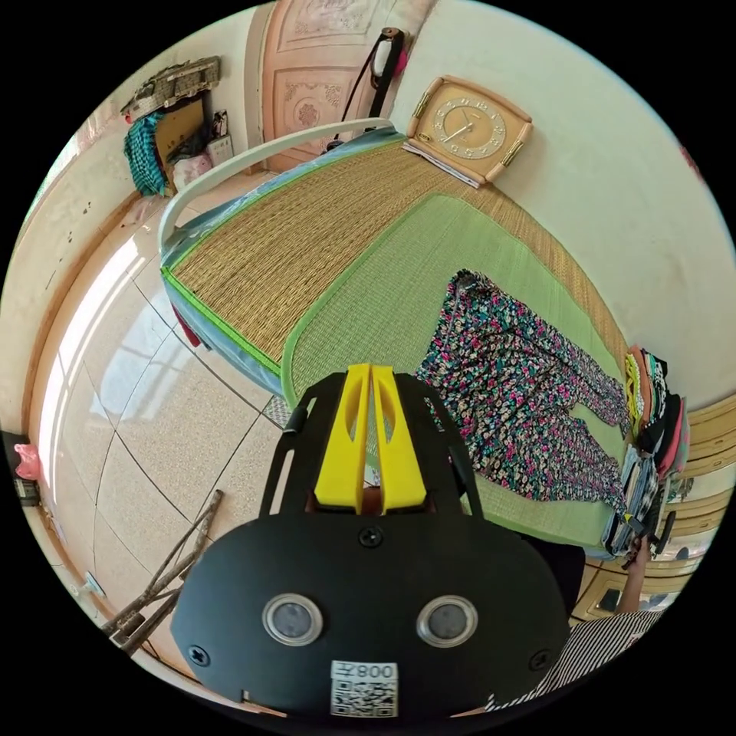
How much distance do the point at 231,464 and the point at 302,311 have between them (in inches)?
35.83

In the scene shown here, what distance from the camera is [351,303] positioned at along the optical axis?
366 millimetres

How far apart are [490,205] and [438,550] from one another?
93.0 cm

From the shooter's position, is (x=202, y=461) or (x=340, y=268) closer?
(x=340, y=268)

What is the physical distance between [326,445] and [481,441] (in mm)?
352

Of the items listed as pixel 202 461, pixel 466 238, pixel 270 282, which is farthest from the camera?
pixel 202 461

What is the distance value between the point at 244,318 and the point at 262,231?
8.40 inches

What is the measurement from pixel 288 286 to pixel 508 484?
557mm

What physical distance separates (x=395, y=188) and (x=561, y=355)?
63.3cm

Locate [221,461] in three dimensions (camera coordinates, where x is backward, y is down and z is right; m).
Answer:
(-0.840, 0.407, -0.717)

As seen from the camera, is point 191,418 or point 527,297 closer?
point 527,297

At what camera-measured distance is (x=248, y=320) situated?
1.059ft

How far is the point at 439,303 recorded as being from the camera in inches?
15.88

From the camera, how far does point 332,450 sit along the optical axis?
3.00 inches

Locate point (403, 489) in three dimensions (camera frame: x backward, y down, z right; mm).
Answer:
(-65, 37, 10)

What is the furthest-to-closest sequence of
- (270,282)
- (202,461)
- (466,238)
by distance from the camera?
(202,461), (466,238), (270,282)

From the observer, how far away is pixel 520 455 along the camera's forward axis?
36.4cm

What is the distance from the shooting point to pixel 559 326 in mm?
471

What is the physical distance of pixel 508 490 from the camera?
1.129 ft

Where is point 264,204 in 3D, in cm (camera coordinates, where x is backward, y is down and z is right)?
(-37.9, -40.5, -25.4)

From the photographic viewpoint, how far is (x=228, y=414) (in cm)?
90.1

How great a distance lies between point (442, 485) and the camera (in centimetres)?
6.5
